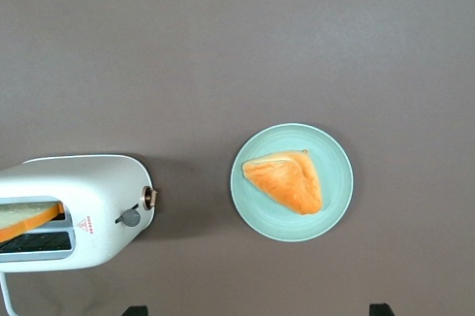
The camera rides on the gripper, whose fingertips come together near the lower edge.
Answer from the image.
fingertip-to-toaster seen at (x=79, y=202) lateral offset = Left 10.1 inches.
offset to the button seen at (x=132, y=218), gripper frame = Left 7.8 inches, down 2.0 inches and forward 13.4 inches.
